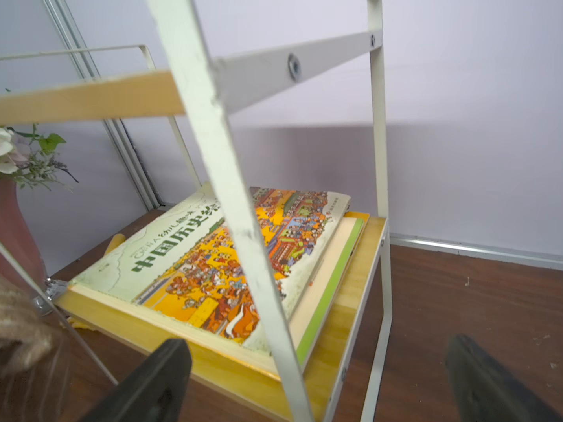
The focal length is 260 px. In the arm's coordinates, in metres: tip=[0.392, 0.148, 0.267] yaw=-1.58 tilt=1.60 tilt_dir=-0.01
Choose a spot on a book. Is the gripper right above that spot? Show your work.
Book: pixel (169, 277)
Spot straight below the gripper: below the picture
Error right in the picture ≈ -0.139 m
Error up in the picture ≈ 0.130 m
Picture right, in the arm's axes = (cos(yaw), sin(yaw)) = (cos(-1.58), sin(-1.58)) = (-0.009, -1.000)
Picture up, in the arm's axes = (-sin(yaw), cos(yaw)) = (1.000, -0.009)
Move = error right · picture right + error up · picture up = -0.139 · (-0.009, -1.000) + 0.130 · (1.000, -0.009) = (0.131, 0.138) m
Target = tip + move = (0.392, 0.148) + (0.131, 0.138) = (0.523, 0.286) m
Distance to move = √(0.131² + 0.138²) = 0.190 m
Lined up (within 0.02 m)? 0.190 ≥ 0.02, so no
